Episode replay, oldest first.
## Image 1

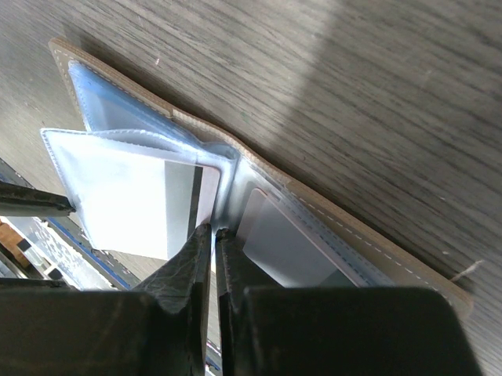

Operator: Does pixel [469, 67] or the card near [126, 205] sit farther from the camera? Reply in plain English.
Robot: Of pixel [469, 67] and the card near [126, 205], the camera is farther from the card near [126, 205].
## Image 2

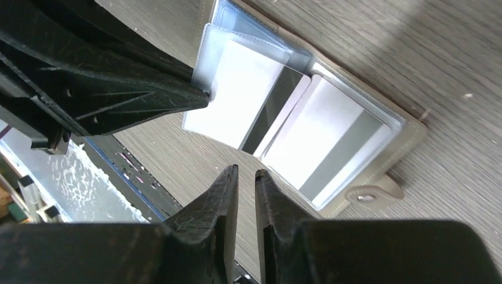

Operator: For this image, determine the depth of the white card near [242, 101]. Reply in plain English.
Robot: The z-distance from the camera to the white card near [242, 101] is 203 mm.
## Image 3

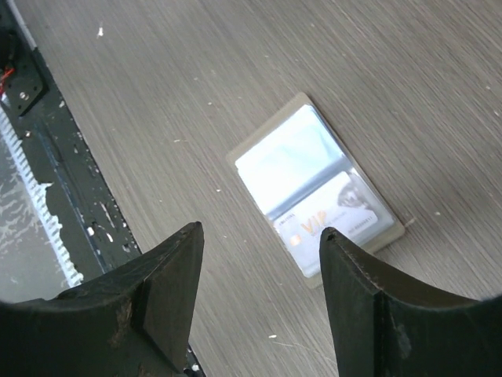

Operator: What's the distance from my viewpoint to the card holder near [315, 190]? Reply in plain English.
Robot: From where the picture was taken, the card holder near [315, 190] is about 310 mm away.
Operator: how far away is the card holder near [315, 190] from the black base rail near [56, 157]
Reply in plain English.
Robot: The 3D distance between the black base rail near [56, 157] and the card holder near [315, 190] comes to 365 mm.
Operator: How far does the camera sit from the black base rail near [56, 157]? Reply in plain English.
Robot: The picture puts the black base rail near [56, 157] at a depth of 473 mm.
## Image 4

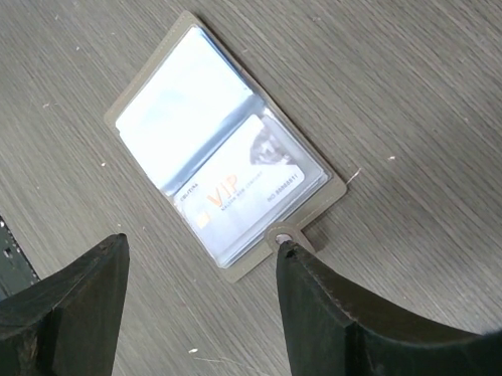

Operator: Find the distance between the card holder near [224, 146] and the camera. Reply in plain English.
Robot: Relative to the camera, the card holder near [224, 146] sits at a depth of 284 mm.
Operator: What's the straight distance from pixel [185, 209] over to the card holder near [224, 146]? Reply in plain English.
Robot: The actual distance between pixel [185, 209] and the card holder near [224, 146] is close to 53 mm.
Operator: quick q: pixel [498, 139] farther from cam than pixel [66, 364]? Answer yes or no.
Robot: yes
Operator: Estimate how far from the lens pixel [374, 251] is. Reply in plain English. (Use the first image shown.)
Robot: The camera sees pixel [374, 251] at a depth of 96 mm.
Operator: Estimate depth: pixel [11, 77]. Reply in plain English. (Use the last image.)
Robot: From the lens, pixel [11, 77] is about 366 mm away.
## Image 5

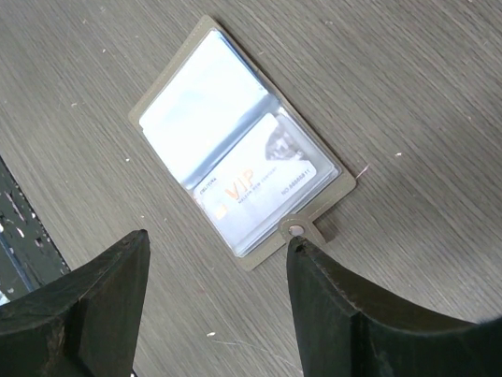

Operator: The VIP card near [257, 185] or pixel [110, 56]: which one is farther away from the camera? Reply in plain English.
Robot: Ranking the VIP card near [257, 185] and pixel [110, 56] by depth, the farther comes out as pixel [110, 56].
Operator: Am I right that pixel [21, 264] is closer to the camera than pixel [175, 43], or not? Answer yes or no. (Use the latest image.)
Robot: no
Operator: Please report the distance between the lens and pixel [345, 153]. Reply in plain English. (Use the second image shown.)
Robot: The depth of pixel [345, 153] is 180 mm.
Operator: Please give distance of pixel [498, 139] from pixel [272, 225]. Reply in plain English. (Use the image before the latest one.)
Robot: The estimated distance from pixel [272, 225] to pixel [498, 139] is 129 mm.
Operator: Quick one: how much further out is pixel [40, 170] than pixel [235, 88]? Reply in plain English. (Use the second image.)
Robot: How much farther pixel [40, 170] is than pixel [235, 88] from the camera: 494 mm.
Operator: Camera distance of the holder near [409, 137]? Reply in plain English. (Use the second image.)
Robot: Measured from the camera, the holder near [409, 137] is 163 mm away.
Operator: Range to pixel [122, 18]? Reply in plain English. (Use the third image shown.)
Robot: The depth at pixel [122, 18] is 429 mm.
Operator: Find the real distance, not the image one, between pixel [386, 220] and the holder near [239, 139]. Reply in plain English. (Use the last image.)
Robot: Pixel [386, 220] and the holder near [239, 139] sit about 110 mm from each other.
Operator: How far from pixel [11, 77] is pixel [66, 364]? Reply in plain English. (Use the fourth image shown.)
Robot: The direct distance between pixel [66, 364] and pixel [11, 77] works out to 358 mm.
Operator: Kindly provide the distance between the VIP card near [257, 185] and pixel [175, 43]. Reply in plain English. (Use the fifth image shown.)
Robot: A string stretched from the VIP card near [257, 185] to pixel [175, 43] would measure 128 mm.
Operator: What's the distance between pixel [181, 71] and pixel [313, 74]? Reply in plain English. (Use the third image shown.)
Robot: Measured point to point, pixel [181, 71] and pixel [313, 74] are 155 mm apart.
